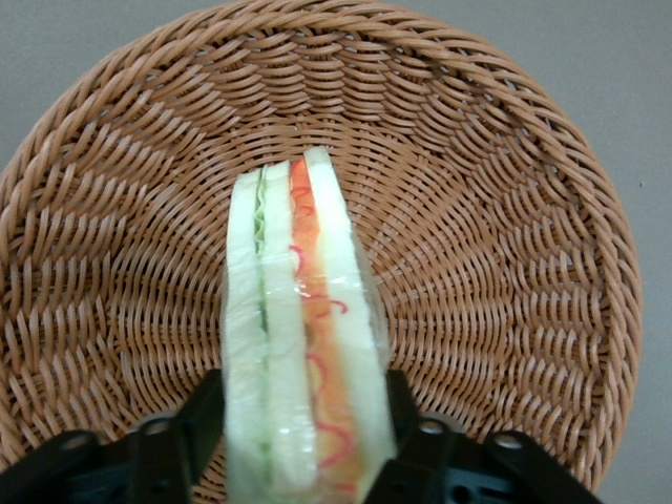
Input: Tell me the distance between the camera and the sandwich near (301, 348). Use centimetres. Answer in a sentence.
Output: Seen from the camera, the sandwich near (301, 348) lies at a depth of 12.3 centimetres.
Input: Which of the two, the spot at (387, 357) or the basket near (494, 201), is further from the camera? Answer in a sentence.
Output: Out of the spot at (387, 357) and the basket near (494, 201), the one further from the camera is the basket near (494, 201).
Input: Give me the depth of the spot at (643, 270). Use centimetres. Answer in a sentence.
Output: Seen from the camera, the spot at (643, 270) lies at a depth of 24.2 centimetres.
